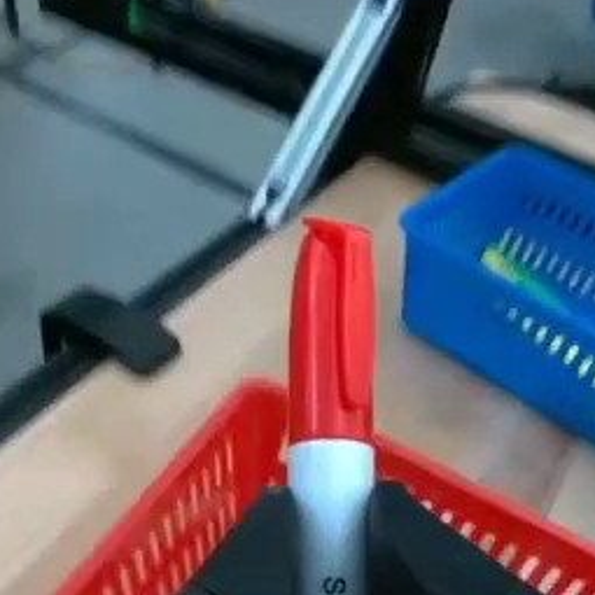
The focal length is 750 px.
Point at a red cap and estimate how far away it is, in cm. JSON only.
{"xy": [332, 344], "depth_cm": 10.9}
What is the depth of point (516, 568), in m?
0.229
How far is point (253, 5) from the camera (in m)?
2.792
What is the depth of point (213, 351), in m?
0.336
